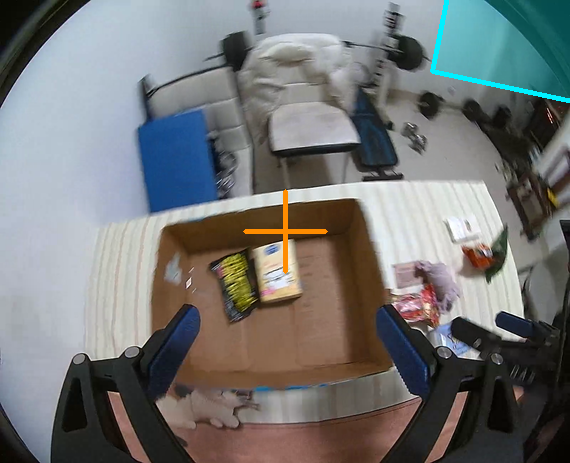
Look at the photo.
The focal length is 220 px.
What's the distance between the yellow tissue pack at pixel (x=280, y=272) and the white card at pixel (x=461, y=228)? roughly 44.8cm
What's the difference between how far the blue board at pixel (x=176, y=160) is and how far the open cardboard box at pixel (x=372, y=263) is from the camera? Roughly 43.6cm.
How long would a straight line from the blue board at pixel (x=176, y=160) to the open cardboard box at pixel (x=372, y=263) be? Around 79.4cm, point to point.
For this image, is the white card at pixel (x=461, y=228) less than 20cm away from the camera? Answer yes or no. no
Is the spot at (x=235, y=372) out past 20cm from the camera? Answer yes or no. yes
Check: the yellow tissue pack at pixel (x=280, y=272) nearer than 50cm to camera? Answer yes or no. yes
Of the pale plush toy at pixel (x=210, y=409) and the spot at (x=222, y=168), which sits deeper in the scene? The spot at (x=222, y=168), by depth.
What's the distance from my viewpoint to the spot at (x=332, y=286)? The camera is 38.2cm from the spot at (x=332, y=286).
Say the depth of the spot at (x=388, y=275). The spot at (x=388, y=275) sits about 38.8cm away.
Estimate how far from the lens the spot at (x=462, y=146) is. 144.3cm, roughly.
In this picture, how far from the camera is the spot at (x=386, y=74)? Approximately 129.2cm.
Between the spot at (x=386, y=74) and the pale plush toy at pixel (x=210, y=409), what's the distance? Close to 222.1cm.
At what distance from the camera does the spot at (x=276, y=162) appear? 137.5cm.
